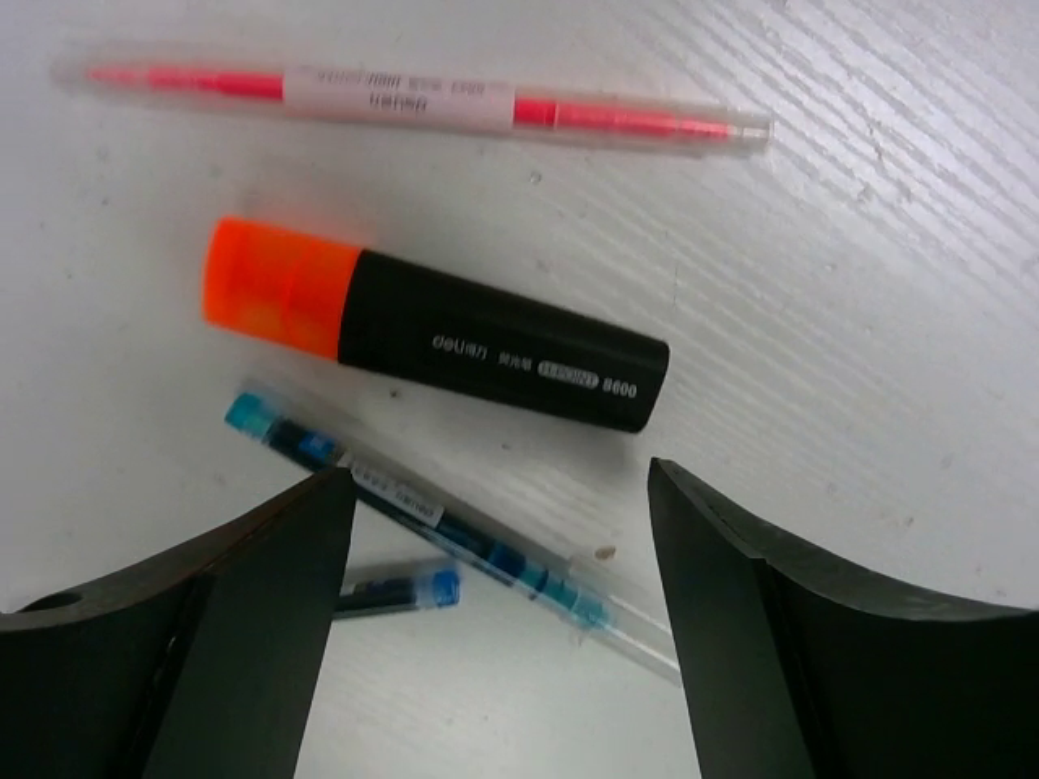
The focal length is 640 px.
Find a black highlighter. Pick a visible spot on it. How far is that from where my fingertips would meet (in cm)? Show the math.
Where the fingertips would meet: pixel (500, 477), depth ≈ 14.9 cm
Black highlighter: pixel (435, 330), depth ≈ 14.0 cm
Forward = object depth − fingertip depth = 14.0 − 14.9 = -0.9 cm
Right of the fingertips ≈ -1.4 cm
Down from the fingertips ≈ -3.3 cm
Distance = √(forward² + right² + down²) = √((-0.9)² + (-1.4)² + (-3.3)²) = 3.7 cm
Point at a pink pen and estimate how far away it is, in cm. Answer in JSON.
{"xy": [406, 101], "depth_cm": 13.8}
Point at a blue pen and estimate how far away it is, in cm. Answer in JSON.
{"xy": [463, 533], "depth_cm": 16.6}
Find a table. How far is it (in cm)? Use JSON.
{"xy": [879, 195], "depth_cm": 14.0}
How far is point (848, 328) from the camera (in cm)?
15.0
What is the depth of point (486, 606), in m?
0.181
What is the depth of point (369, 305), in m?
0.138
